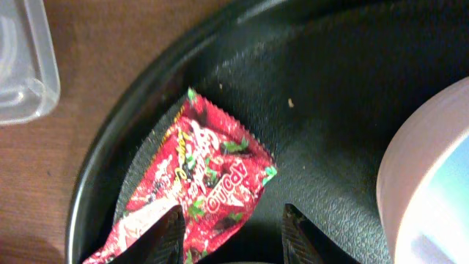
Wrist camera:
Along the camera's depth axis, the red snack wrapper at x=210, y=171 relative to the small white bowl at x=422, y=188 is farther.
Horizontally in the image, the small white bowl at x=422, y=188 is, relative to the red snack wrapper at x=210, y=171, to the right.
